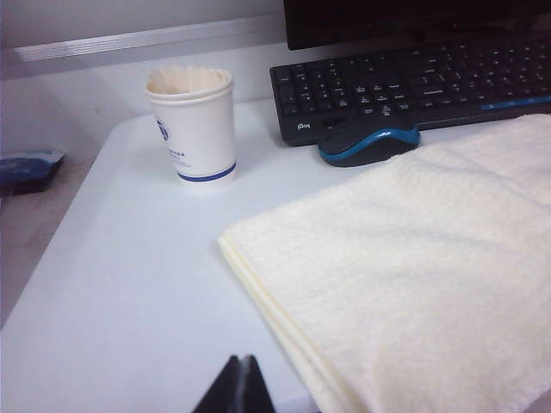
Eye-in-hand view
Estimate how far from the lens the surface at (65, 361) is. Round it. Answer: 21 centimetres
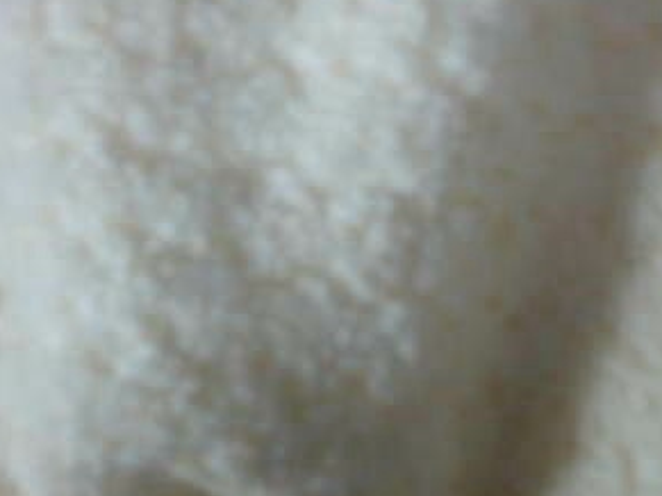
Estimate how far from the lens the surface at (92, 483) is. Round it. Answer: 10 centimetres
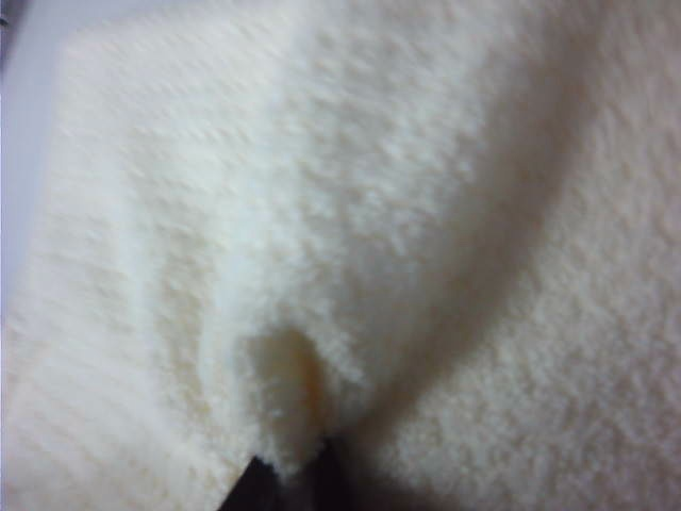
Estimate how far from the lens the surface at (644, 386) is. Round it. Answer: 8 centimetres
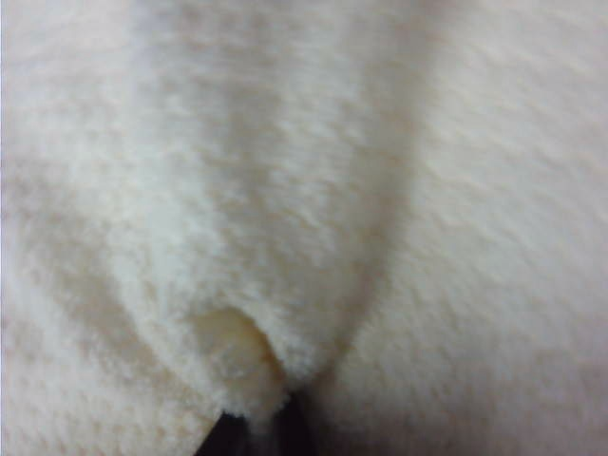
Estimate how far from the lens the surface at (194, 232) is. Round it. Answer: 10 centimetres
